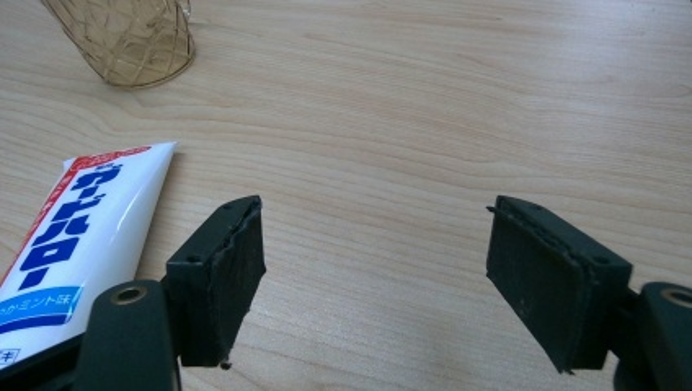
**Question:** What's the 3D distance the toothpaste tube at (69, 237) to the point at (421, 254)?
A) 0.04 meters B) 0.08 meters C) 0.26 meters D) 0.14 meters
**Answer:** D

**Question:** Which lies at a shorter distance from the camera: the toothpaste tube at (69, 237) or the point at (558, 253)?
A) the point at (558, 253) B) the toothpaste tube at (69, 237)
**Answer:** A

**Question:** Has the point at (115, 119) got more than 0.46 meters of space between it and the camera?
A) No B) Yes
**Answer:** A

**Question:** I'd like the distance from the camera to the point at (446, 212).
A) 0.17 meters B) 0.11 meters
**Answer:** A

**Question:** The point at (421, 254) vs the point at (652, 137): is the first one farther from the camera?
A) No B) Yes
**Answer:** A

